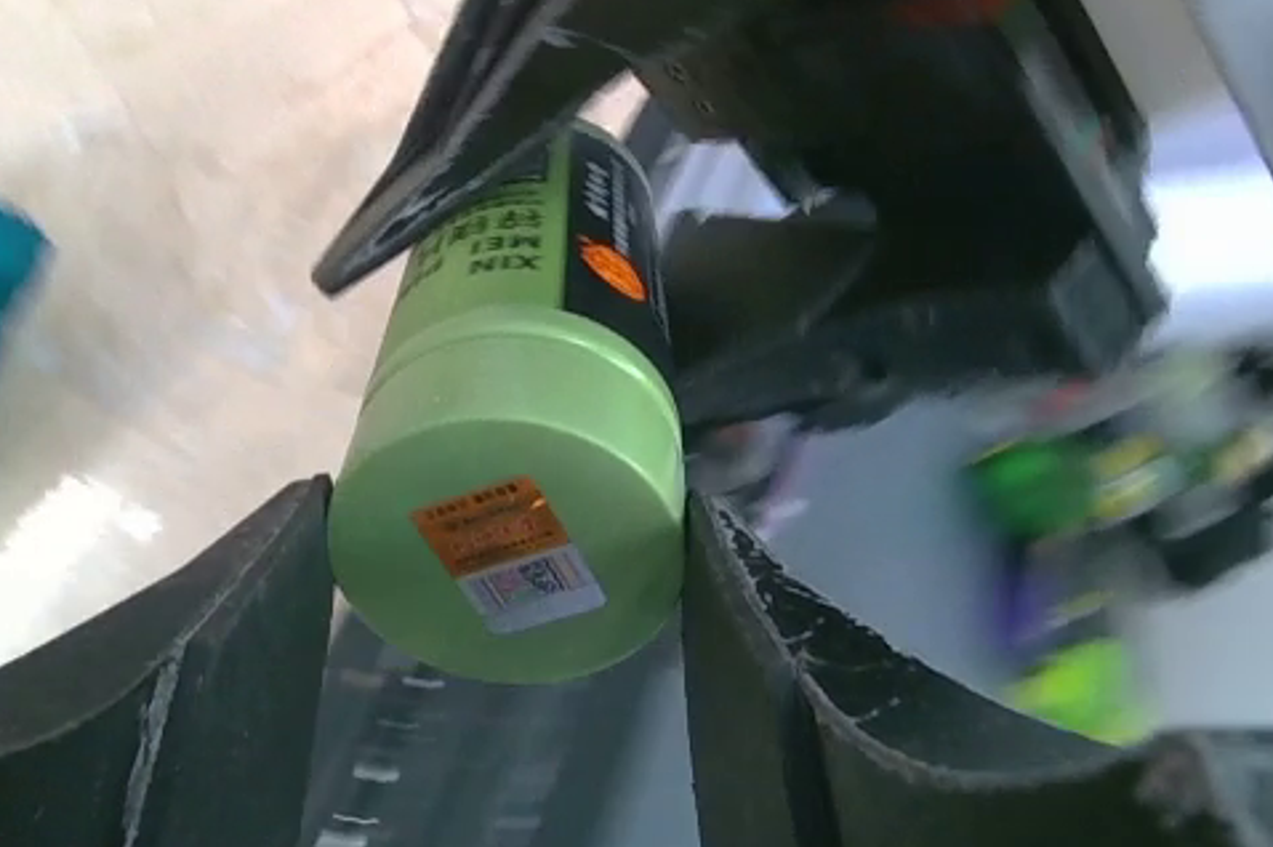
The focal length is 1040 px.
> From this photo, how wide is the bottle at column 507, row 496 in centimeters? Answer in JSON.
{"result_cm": 4.3}
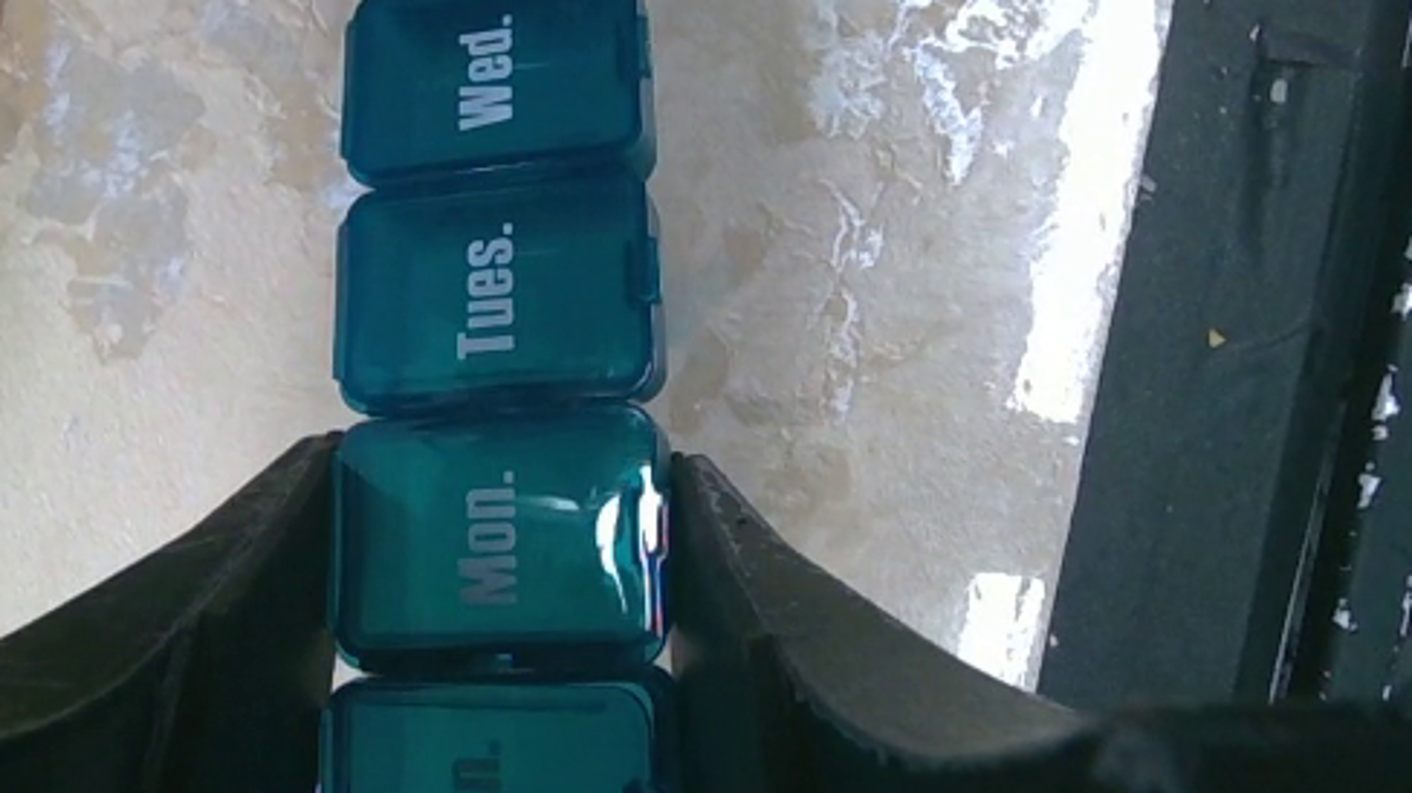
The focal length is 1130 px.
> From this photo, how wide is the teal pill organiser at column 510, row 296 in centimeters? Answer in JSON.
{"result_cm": 2.6}
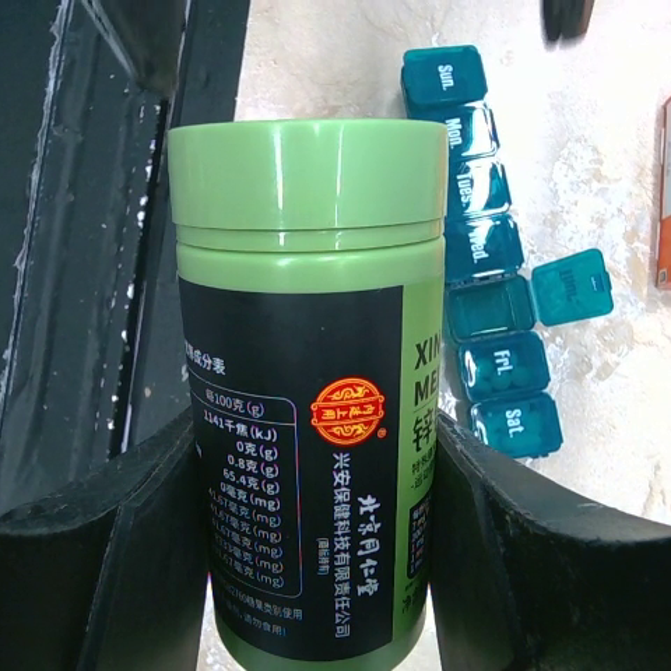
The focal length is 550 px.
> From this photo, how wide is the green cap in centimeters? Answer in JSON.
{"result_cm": 1.5}
